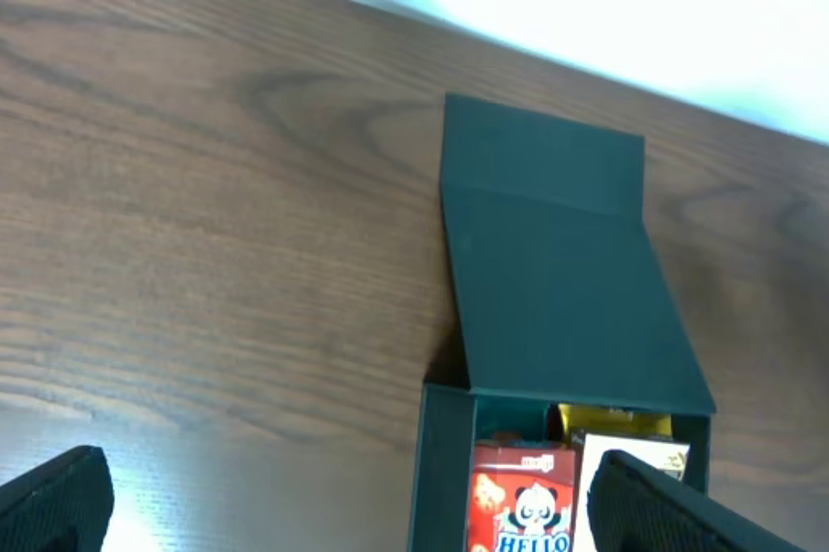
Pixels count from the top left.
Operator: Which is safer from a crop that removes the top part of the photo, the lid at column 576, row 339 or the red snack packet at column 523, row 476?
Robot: The red snack packet.
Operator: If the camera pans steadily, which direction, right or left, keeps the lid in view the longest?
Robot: Right.
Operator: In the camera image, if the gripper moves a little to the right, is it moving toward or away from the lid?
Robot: Toward.
